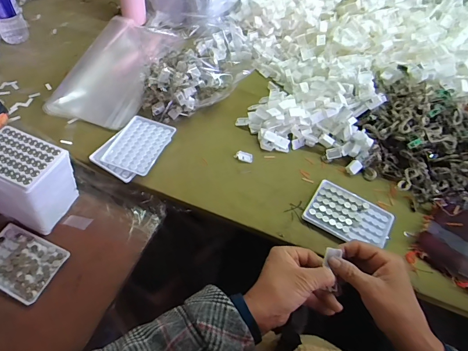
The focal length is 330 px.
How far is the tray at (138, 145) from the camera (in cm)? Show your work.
Edges: (101, 161), (176, 129)
Real size ~ 15.5 cm
Size in the image = sqrt((176 - 101)**2 + (161 - 129)**2) = 82 px
Distance from the camera = focal length * real size / size in the image = 330 * 15.5 / 82 = 62.4 cm
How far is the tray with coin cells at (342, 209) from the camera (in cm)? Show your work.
Edges: (311, 197), (389, 238)
Real size ~ 14.9 cm
Size in the image = sqrt((389 - 311)**2 + (238 - 197)**2) = 88 px
Distance from the camera = focal length * real size / size in the image = 330 * 14.9 / 88 = 55.9 cm
